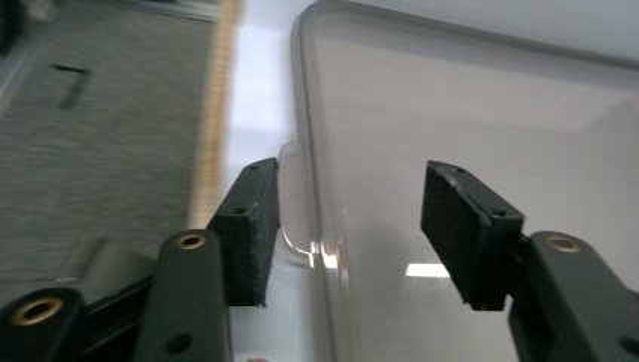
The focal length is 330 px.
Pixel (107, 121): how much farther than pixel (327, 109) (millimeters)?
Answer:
721 millimeters.
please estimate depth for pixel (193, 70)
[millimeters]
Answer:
1054 millimeters.
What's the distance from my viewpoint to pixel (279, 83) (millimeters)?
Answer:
156 millimeters.
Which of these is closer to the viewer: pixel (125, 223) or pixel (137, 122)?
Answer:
Pixel (125, 223).
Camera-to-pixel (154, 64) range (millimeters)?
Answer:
1029 millimeters.
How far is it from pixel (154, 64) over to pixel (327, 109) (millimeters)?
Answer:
1067 millimeters.
